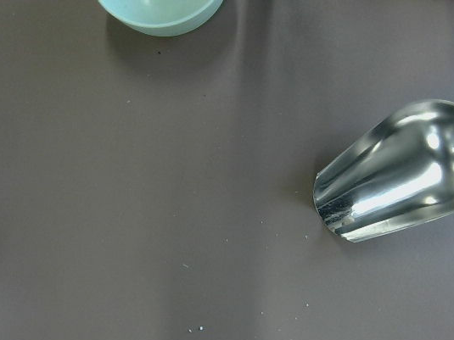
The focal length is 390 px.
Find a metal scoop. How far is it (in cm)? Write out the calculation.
Location: (403, 170)
Edge pixels: (399, 111), (435, 218)
Apparent span = √((435 − 399)² + (218 − 111)²) = 113 px
Physical span ≈ 9.7 cm
Distance = focal length × physical span / apparent span = 390 × 9.7 / 113 = 33.5 cm
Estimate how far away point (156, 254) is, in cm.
37.9
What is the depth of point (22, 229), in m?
0.396
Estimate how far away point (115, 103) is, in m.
0.397
